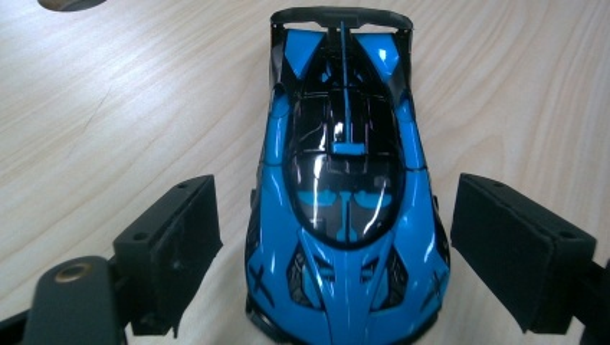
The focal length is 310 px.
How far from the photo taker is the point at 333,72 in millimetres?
130

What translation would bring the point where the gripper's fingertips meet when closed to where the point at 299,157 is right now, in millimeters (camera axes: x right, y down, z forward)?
(-12, -13, 0)

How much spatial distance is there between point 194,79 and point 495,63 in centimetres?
17.5

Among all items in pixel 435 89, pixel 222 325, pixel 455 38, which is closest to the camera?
pixel 222 325

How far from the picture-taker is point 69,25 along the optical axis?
192mm

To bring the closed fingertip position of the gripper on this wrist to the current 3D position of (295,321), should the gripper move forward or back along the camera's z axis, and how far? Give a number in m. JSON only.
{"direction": "back", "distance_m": 0.019}

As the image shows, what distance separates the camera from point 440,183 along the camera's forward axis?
5.54 inches

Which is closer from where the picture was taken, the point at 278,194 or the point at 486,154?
the point at 278,194

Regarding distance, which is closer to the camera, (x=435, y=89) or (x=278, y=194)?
(x=278, y=194)

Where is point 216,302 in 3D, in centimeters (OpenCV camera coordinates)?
(-3.2, 4.7, 11.2)

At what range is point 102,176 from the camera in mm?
138

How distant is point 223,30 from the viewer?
193mm

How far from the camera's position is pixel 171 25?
0.639 feet

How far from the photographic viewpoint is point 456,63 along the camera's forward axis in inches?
7.23

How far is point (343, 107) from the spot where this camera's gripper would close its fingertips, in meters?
0.034

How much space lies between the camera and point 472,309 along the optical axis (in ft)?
0.371

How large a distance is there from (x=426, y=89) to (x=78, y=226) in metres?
0.178

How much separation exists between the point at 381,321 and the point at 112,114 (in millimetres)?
154

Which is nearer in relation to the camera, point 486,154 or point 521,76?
point 486,154

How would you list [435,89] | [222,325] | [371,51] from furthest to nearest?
[435,89]
[371,51]
[222,325]

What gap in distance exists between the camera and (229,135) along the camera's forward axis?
0.151 meters

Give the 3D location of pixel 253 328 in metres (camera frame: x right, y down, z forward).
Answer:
(-0.018, 0.054, 0.108)

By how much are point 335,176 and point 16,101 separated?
0.170 m

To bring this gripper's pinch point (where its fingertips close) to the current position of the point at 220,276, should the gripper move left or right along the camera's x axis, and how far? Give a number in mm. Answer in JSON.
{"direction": "left", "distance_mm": 41}

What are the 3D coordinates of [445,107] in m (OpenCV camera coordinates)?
(0.074, -0.035, 0.165)

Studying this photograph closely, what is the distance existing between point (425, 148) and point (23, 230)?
17.6 centimetres

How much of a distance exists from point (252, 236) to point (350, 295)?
0.118 feet
